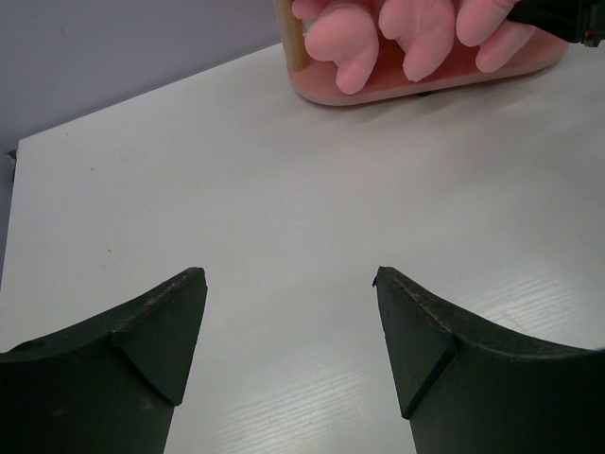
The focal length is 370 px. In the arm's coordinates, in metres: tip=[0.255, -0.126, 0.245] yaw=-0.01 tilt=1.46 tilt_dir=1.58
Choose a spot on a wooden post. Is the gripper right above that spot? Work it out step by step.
Wooden post: pixel (290, 27)
Spot straight below the gripper: (344, 382)
Error right in the image ~ -0.033 m
Error up in the image ~ 0.408 m
Image right, in the arm's axes = (cos(yaw), sin(yaw)) = (cos(-0.01), sin(-0.01)) = (1.000, -0.010)
Image up, in the arm's axes = (-sin(yaw), cos(yaw)) = (0.010, 1.000)
Move = error right * image right + error up * image up = -0.033 * (1.000, -0.010) + 0.408 * (0.010, 1.000) = (-0.029, 0.408) m
New position = tip + move = (0.255, -0.126) + (-0.029, 0.408) = (0.226, 0.282) m
Length of the move = sqrt((-0.029)**2 + 0.408**2) = 0.409 m
Lined up (within 0.02 m)? 0.409 >= 0.02, so no
